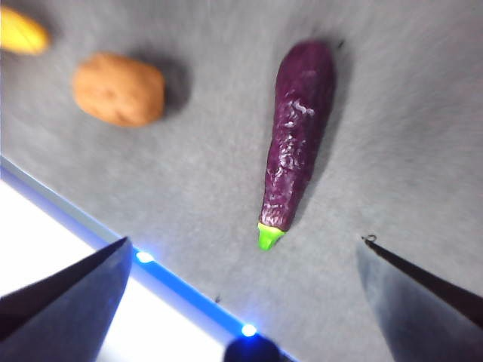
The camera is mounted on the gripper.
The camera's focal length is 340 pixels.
> Distance the end effector must still advance to come level with the eggplant at (299, 127)? In cm, please.
Approximately 12.6 centimeters.
> how far is the eggplant at (299, 127) off the gripper line vertically in the hand cam
In cm, please.
1.9 centimeters up.
> Lateral shift needed to align the end effector with the eggplant at (299, 127)? In cm, please.
3.8 centimeters right.
